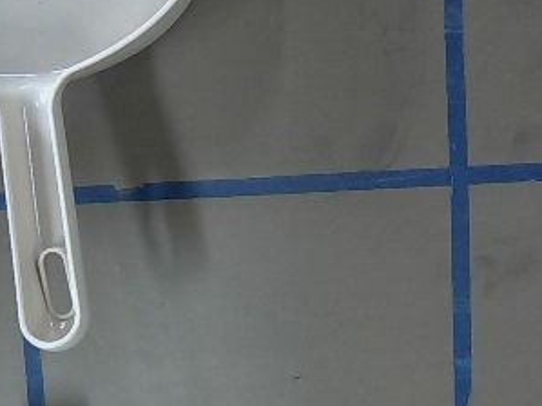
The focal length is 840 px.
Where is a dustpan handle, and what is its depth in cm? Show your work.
Location: (35, 153)
Edges: (24, 91), (58, 348)
Span in the image = √((58 − 24)² + (348 − 91)²) = 259 px
True span ≈ 12.4 cm
Depth = focal length × true span / span in the image = 840 × 12.4 / 259 = 40.2 cm
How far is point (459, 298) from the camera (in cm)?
46.2
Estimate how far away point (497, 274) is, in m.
0.459
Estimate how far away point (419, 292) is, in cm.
46.3
